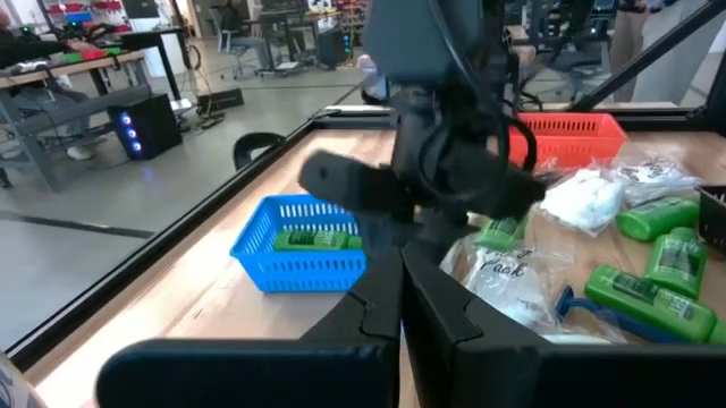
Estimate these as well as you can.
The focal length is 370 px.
Q: please estimate depth for the point at (x=288, y=81)
A rough figure will do.
A: The depth is 540cm.
Q: What distance is the point at (x=548, y=122) from the camera at? A rough figure will do.
A: Estimated at 60cm.
Q: Camera distance of the point at (x=230, y=101)? A rough figure will do.
A: About 444cm.
Q: How much distance lies between the point at (x=230, y=101) and the point at (x=253, y=294), point to point? A rough figure will do.
A: About 455cm apart.
Q: How much farther than the point at (x=580, y=203) is the point at (x=36, y=202) from the camera? A rough figure will do.
A: About 231cm.
